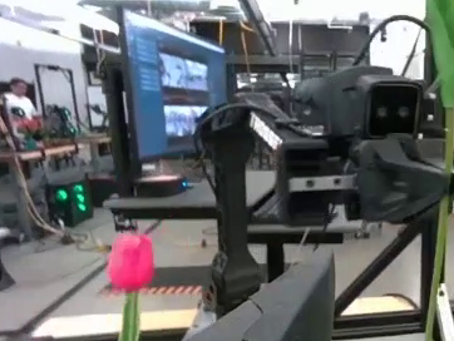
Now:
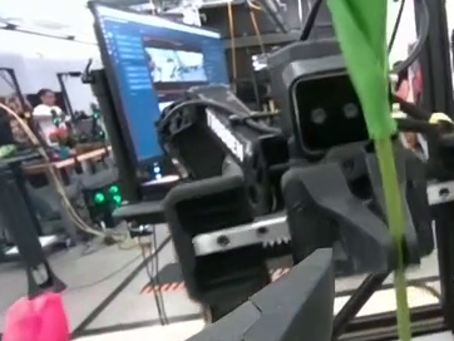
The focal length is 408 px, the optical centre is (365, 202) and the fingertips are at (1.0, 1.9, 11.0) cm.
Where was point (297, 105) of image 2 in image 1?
[370, 102]
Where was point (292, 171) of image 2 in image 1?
[365, 142]
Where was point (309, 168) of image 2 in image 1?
[377, 141]
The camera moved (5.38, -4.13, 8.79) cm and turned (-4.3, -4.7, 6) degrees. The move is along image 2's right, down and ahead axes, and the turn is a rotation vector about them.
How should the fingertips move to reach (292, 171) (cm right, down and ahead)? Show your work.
Match in image 1: (365, 142)
Lens distortion: small
Without the rotation = (365, 142) rotated by (4.3, 4.7, -6) degrees = (391, 109)
Parallax in x = 391 − 292 = 99 px
Pixels from centre = 391 − 365 = 26 px
Depth = (focal length × move right − pixels from centre × move ahead) / parallax = (408 × 5.38 − 26 × 8.79) / 99 = (2195.04 − 228.54) / 99 = 1966.5 / 99 = 19.9 cm
Right of the camera = (x − centre x) × depth / focal length = (292 − 365) × 19.9 / 408 = -3.6 cm
Down from the camera = (y − centre y) × depth / focal length = (171 − 202) × 19.9 / 408 = -1.5 cm
Offset = (right, down, depth) − fingertips = (-3.6, -1.5, 19.9) − (1.0, 1.9, 11.0) = (-4.6, -3.4, 8.9) cm
Between the fingers? no
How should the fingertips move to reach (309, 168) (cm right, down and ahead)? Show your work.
Match in image 1: (377, 141)
Lens distortion: small
Without the rotation = (377, 141) rotated by (4.3, 4.7, -6) degrees = (403, 106)
Parallax in x = 403 − 309 = 94 px
Pixels from centre = 403 − 365 = 38 px
Depth = (focal length × move right − pixels from centre × move ahead) / parallax = (408 × 5.38 − 38 × 8.79) / 94 = (2195.04 − 334.02) / 94 = 1861.02 / 94 = 19.8 cm
Right of the camera = (x − centre x) × depth / focal length = (309 − 365) × 19.8 / 408 = -2.7 cm
Down from the camera = (y − centre y) × depth / focal length = (168 − 202) × 19.8 / 408 = -1.7 cm
Offset = (right, down, depth) − fingertips = (-2.7, -1.7, 19.8) − (1.0, 1.9, 11.0) = (-3.7, -3.6, 8.8) cm
Between the fingers? no
